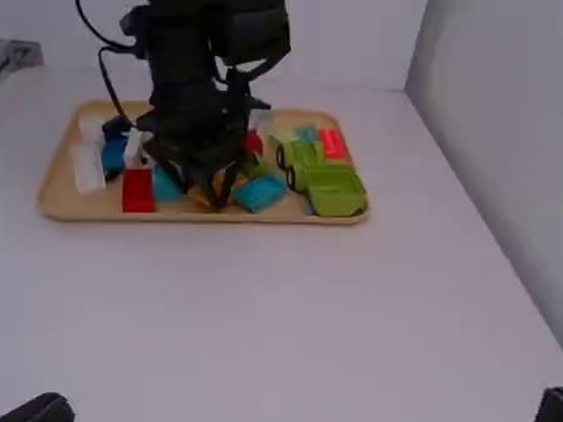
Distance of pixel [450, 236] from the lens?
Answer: 58.0 centimeters.
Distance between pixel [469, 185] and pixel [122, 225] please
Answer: 47.7 centimeters.
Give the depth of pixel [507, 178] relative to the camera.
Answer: 60.5 centimeters.
